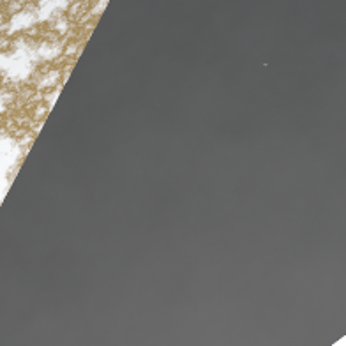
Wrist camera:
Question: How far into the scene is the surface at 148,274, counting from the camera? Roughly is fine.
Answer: roughly 46 centimetres

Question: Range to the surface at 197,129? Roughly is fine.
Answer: roughly 51 centimetres

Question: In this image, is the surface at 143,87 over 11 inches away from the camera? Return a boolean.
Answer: true

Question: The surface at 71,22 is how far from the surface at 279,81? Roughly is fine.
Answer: roughly 145 centimetres

